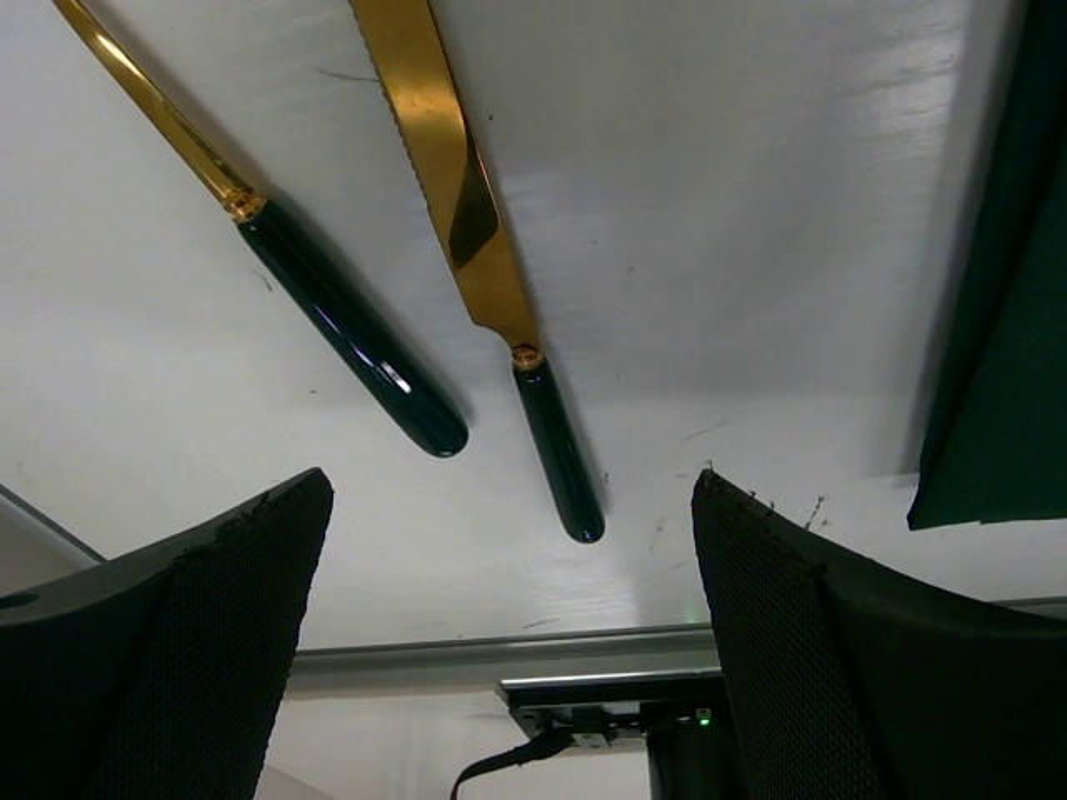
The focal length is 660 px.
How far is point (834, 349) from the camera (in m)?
0.17
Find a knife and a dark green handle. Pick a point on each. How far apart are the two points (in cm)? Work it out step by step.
Knife: pixel (402, 37), depth ≈ 11.2 cm
Dark green handle: pixel (342, 315), depth ≈ 15.1 cm
Offset across the image ≈ 4.8 cm
Depth offset = 15.1 − 11.2 = 3.9 cm
Straight-line distance = √(offset across the image² + depth offset²) = √(4.8² + 3.9²) = 6.2 cm
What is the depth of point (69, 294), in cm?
15.9
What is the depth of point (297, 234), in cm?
14.1
